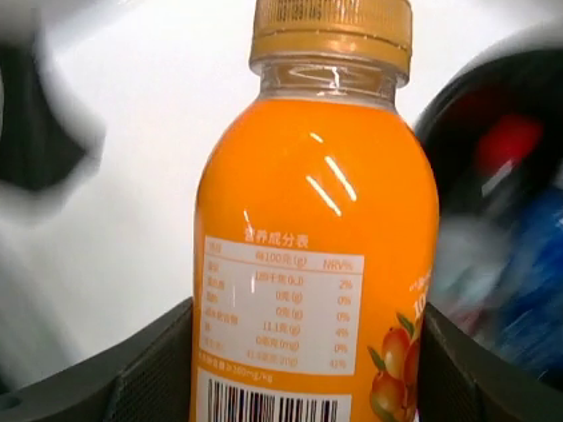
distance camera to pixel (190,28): 67.6 cm
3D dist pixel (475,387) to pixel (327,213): 4.3 cm
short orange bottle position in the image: (310,270)
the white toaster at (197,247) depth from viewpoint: Not in view
